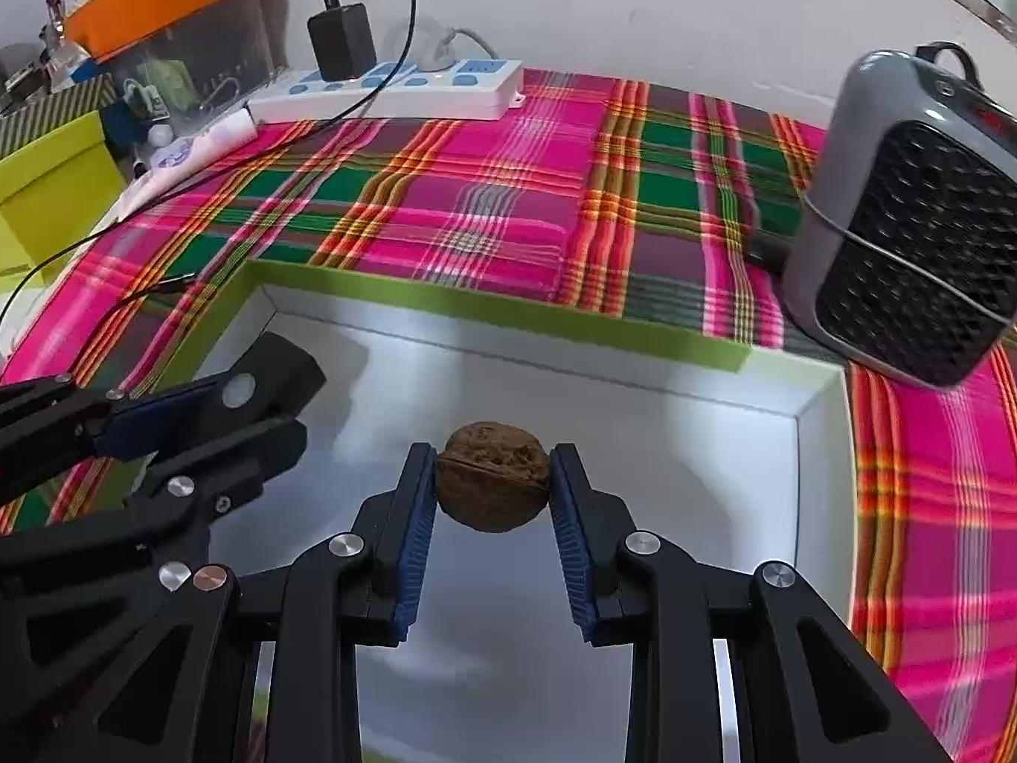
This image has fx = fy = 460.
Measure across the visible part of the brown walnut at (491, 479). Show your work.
True span: about 2.8 cm
Edges: (490, 533), (494, 421)
Span in pixels = sqrt((494 - 490)^2 + (533 - 421)^2) = 112 px
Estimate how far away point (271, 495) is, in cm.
14.8
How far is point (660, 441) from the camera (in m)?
0.149
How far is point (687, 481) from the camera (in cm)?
13.9
